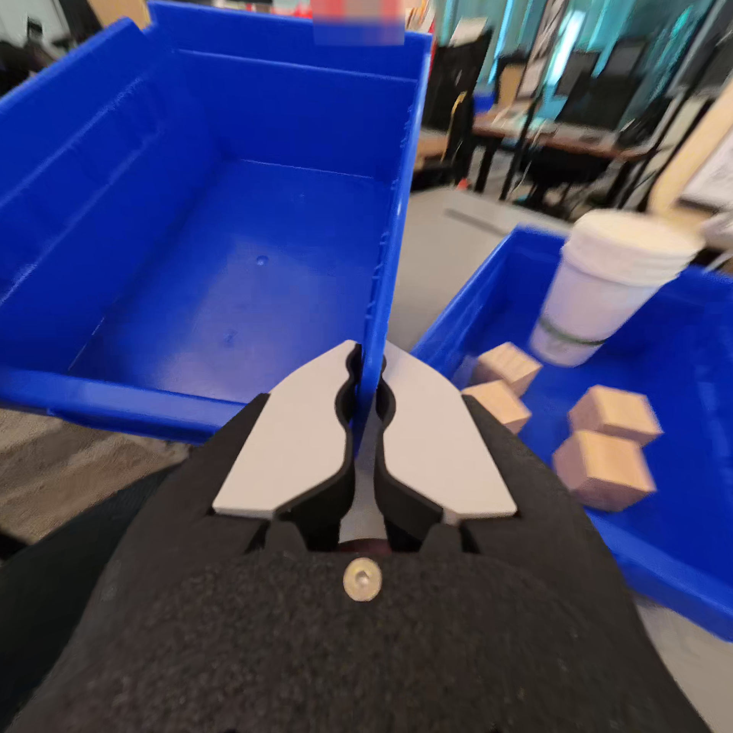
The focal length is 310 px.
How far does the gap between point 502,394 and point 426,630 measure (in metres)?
0.232

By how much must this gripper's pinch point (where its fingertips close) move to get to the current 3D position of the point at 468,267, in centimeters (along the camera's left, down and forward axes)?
(-16.5, -15.1, 35.4)

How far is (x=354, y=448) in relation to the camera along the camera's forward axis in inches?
5.39

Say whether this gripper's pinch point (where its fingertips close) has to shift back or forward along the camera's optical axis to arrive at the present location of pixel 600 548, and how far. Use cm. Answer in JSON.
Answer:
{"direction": "back", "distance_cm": 8.6}

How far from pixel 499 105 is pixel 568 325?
3.021 m

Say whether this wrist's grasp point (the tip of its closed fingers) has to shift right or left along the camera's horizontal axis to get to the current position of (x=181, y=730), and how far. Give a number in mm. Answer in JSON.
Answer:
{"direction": "left", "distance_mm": 21}

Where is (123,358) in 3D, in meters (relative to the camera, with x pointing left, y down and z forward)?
(0.162, -0.005, 0.205)

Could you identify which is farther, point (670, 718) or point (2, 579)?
point (2, 579)

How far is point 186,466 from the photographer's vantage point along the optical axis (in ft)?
0.234

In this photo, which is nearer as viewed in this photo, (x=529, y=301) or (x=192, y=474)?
(x=192, y=474)

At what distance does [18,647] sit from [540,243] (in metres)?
0.535

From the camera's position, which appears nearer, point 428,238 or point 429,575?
point 429,575

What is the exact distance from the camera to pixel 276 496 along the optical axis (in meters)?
0.065

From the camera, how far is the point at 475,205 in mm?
726

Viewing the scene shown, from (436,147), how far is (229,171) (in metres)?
0.663

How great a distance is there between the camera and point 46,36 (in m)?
2.805

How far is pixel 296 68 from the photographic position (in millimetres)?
239

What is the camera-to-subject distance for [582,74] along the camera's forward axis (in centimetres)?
233.6

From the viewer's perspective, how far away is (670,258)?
23.8cm

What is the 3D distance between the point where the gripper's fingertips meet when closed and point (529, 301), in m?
0.326

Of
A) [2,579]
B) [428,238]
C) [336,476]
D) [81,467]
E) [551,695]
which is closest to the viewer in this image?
[551,695]

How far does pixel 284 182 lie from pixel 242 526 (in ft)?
1.040

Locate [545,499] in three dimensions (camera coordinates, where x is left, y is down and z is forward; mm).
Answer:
(-38, 28, 65)

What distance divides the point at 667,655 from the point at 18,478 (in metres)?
1.464

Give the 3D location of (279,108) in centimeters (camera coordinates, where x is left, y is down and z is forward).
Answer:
(7.4, -22.0, 26.3)

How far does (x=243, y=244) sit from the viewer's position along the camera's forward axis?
0.257 metres

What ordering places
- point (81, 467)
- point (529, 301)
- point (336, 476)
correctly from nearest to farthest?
point (336, 476) → point (529, 301) → point (81, 467)
